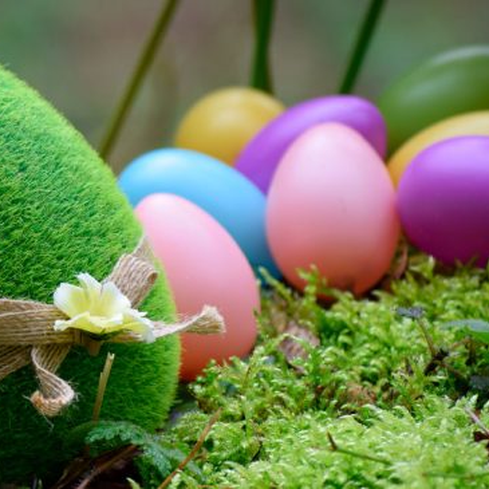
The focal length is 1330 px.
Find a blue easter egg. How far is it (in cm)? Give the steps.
Pixel: (205, 194)
Edges: (138, 157), (279, 272)
Apparent size = sqrt((279 - 138)**2 + (272 - 157)**2) = 182 px
Physical size ~ 6.8 cm
Distance = focal length * physical size / apparent size = 1330 * 6.8 / 182 = 49.7 cm
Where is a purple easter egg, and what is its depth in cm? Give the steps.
Pixel: (302, 121)
Edges: (236, 161), (377, 107)
Apparent size = sqrt((377 - 236)**2 + (161 - 107)**2) = 151 px
Physical size ~ 6.0 cm
Distance = focal length * physical size / apparent size = 1330 * 6.0 / 151 = 52.8 cm
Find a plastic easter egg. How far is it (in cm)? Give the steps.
Pixel: (202, 277)
Edges: (165, 193), (235, 355)
Apparent size = sqrt((235 - 165)**2 + (355 - 193)**2) = 176 px
Physical size ~ 5.8 cm
Distance = focal length * physical size / apparent size = 1330 * 5.8 / 176 = 43.8 cm
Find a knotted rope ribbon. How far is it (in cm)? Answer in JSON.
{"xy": [12, 353], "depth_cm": 37.1}
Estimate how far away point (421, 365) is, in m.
0.410
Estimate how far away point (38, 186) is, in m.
0.381
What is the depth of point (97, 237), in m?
0.386
